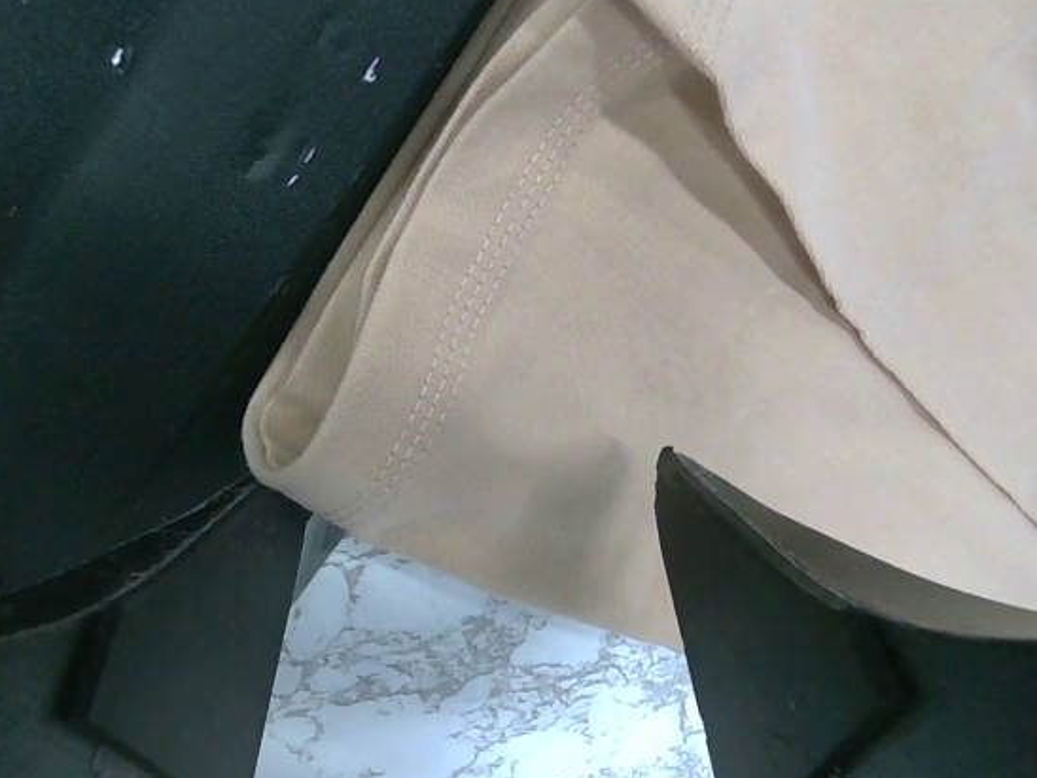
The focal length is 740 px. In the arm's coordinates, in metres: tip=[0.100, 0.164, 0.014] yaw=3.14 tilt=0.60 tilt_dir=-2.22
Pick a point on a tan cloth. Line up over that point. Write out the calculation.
Tan cloth: pixel (581, 288)
Where the gripper would land: (479, 478)
Gap right in the picture ≈ 0.026 m
Gap up in the picture ≈ 0.035 m
Picture right, in the arm's axes = (cos(yaw), sin(yaw)) = (cos(3.14), sin(3.14)) = (-1.000, 0.002)
Picture up, in the arm's axes = (-sin(yaw), cos(yaw)) = (-0.002, -1.000)
Move = gap right · picture right + gap up · picture up = 0.026 · (-1.000, 0.002) + 0.035 · (-0.002, -1.000) = (-0.026, -0.035) m
Target = tip + move = (0.100, 0.164) + (-0.026, -0.035) = (0.074, 0.129) m
Distance to move = √((-0.026)² + (-0.035)²) = 0.044 m
Already lined up (within 0.02 m)? 0.044 ≥ 0.02, so no
